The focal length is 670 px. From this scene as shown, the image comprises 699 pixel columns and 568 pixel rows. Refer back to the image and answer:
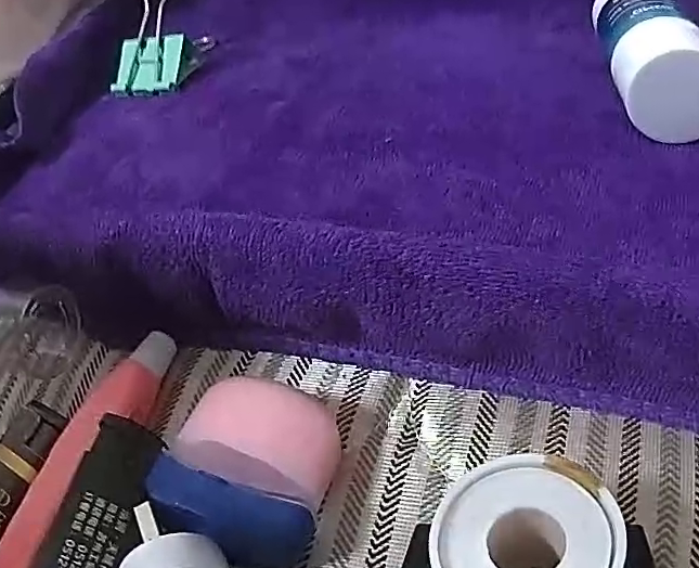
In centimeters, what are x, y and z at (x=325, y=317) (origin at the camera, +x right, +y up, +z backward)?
(-0.5, -0.7, -14.8)

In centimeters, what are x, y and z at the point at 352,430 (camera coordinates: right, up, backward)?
(0.0, -3.2, -14.5)

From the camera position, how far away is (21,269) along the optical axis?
185 millimetres

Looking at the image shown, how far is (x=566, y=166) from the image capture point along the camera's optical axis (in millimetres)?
194

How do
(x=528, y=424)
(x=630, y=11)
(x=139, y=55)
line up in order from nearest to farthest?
(x=528, y=424) < (x=630, y=11) < (x=139, y=55)

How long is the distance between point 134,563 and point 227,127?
17.8cm

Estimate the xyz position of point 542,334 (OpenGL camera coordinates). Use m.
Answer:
(0.037, -0.010, -0.126)

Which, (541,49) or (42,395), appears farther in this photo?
(541,49)

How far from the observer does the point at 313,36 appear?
0.976 ft

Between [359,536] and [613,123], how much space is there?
0.156 m

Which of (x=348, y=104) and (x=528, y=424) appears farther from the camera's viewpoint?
(x=348, y=104)

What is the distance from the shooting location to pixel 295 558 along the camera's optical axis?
12.2 cm

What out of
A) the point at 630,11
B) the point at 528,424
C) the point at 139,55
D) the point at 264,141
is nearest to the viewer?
the point at 528,424

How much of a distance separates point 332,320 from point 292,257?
1.8cm

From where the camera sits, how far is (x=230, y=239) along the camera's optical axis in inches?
5.71

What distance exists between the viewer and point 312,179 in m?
0.213

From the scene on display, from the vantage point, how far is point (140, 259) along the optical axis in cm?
15.8

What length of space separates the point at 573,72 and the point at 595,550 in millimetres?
196

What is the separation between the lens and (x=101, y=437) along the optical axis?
0.463ft

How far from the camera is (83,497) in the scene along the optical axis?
13.1cm

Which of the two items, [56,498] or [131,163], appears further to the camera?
[131,163]

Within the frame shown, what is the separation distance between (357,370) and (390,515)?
38mm

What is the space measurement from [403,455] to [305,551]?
0.030 meters
